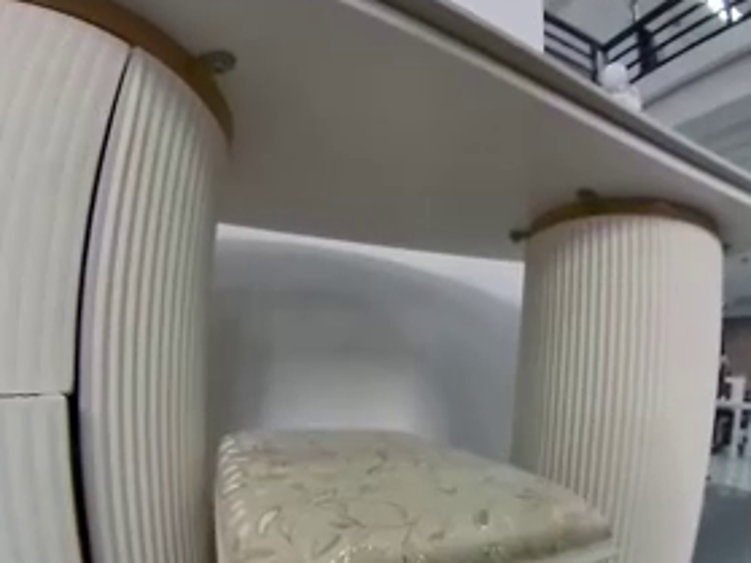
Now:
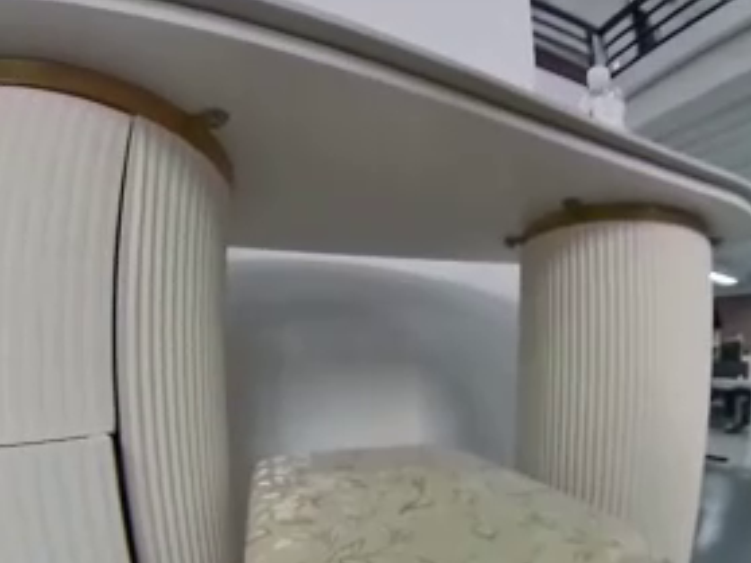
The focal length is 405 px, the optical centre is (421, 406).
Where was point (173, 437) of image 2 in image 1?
[141, 406]
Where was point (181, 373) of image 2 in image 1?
[156, 333]
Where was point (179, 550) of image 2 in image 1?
[139, 537]
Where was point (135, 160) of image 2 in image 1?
[129, 93]
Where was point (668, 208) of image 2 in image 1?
[683, 206]
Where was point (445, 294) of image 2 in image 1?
[441, 290]
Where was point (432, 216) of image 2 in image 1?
[437, 199]
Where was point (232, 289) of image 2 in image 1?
[220, 265]
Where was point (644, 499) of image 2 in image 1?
[646, 506]
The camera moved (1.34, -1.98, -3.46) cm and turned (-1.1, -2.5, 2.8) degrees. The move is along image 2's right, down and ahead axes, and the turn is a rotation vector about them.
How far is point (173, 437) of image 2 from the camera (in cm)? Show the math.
Match in image 1: (141, 406)
Lens distortion: too large to triangulate
Depth ≈ 28.1 cm
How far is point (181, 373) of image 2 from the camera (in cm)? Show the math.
Match in image 1: (156, 333)
Lens distortion: too large to triangulate
Depth ≈ 28.8 cm
